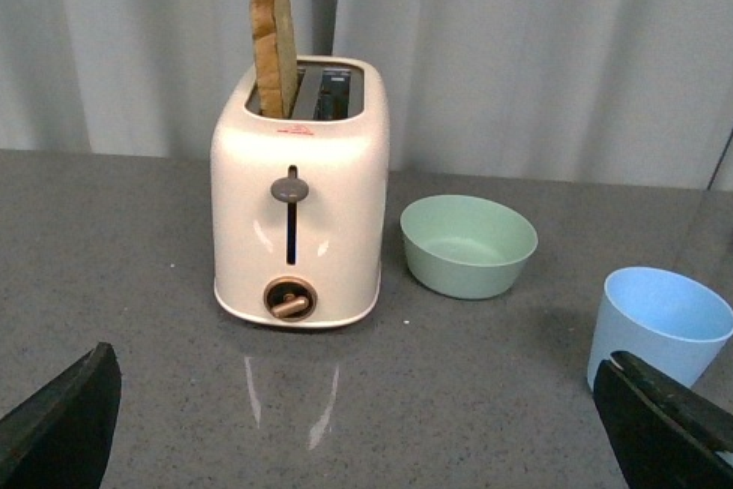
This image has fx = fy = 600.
Depth estimate for the green bowl at pixel x=468, y=245, please. Use a full sentence.
The depth of the green bowl at pixel x=468, y=245 is 0.586 metres.
the green bowl at pixel x=468, y=245 broader than 0.073 metres
Yes
